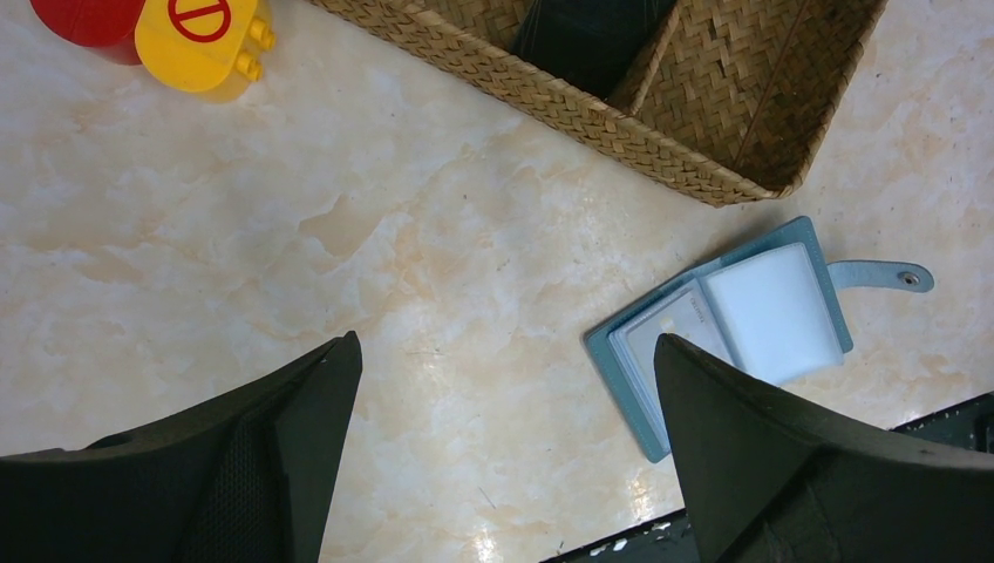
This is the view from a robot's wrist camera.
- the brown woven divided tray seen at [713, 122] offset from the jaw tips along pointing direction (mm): 191
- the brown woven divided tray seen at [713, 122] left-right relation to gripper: right
